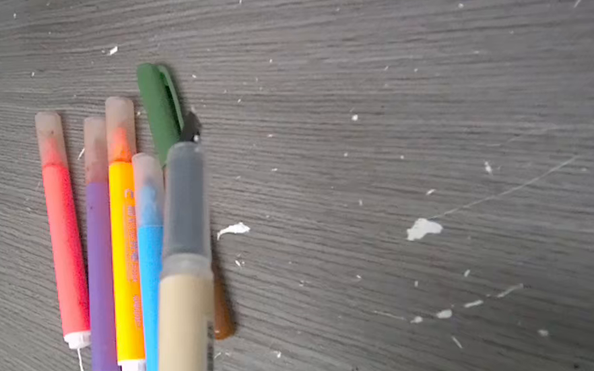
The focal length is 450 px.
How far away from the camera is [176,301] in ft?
0.256

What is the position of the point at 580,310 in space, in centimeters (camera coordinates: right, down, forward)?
(8.1, 3.6, 15.5)

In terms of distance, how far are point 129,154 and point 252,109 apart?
0.066 meters

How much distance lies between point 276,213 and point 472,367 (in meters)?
0.086

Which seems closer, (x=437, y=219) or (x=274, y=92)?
(x=437, y=219)

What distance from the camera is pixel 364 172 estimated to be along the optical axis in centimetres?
18.8

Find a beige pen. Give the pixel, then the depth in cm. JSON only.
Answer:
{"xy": [181, 353], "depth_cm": 7.5}

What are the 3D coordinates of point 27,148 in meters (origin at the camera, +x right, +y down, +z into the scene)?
(-0.174, -0.024, 0.267)

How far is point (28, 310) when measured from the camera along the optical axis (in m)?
0.232

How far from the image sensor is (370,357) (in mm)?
168

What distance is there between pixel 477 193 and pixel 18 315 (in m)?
0.240

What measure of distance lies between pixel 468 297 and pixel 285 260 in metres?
0.065

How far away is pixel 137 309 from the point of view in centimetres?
19.3

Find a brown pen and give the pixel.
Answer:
(221, 318)

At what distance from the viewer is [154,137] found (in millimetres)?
217

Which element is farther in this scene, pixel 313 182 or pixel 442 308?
pixel 313 182

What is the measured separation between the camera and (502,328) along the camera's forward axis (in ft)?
0.523

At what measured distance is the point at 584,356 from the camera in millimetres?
151

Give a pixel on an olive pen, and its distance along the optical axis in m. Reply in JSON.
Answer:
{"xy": [157, 110], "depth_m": 0.218}
